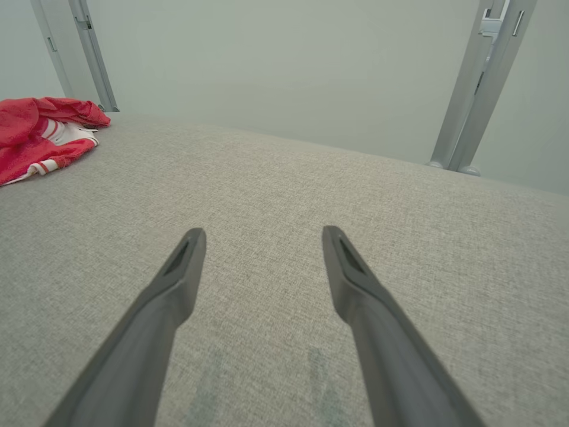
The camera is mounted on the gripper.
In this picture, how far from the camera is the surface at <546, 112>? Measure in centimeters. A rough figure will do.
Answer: 51 cm
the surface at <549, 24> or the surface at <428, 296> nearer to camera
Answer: The surface at <428, 296>
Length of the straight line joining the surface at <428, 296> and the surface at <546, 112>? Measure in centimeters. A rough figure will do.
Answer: 53 cm
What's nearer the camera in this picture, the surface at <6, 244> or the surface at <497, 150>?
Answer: The surface at <6, 244>
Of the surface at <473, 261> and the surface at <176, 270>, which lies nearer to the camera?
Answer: The surface at <176, 270>
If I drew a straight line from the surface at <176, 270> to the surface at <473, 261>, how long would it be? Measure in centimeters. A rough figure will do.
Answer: 19 cm
